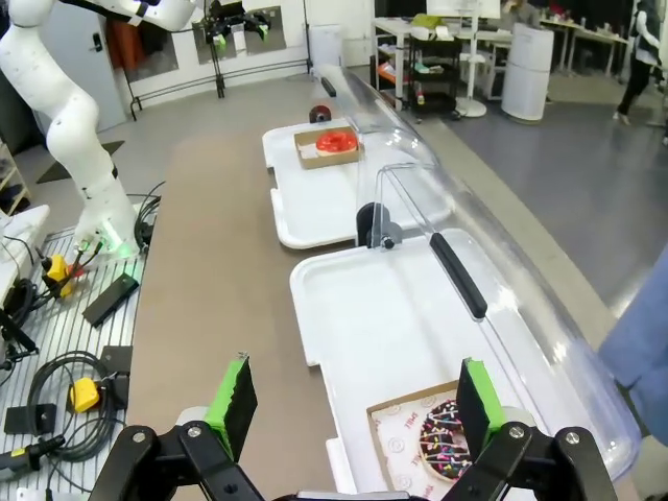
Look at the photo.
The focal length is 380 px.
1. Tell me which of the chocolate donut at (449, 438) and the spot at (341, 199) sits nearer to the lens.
I'd say the chocolate donut at (449, 438).
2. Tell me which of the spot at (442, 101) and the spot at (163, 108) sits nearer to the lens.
I'd say the spot at (442, 101).
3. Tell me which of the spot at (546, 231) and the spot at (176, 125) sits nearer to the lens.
I'd say the spot at (546, 231).
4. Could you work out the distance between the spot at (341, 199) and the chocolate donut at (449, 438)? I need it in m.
That's roughly 0.47 m.
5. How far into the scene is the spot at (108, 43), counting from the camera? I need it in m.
Its depth is about 2.90 m.
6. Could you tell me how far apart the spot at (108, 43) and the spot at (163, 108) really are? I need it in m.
Around 0.96 m, point to point.
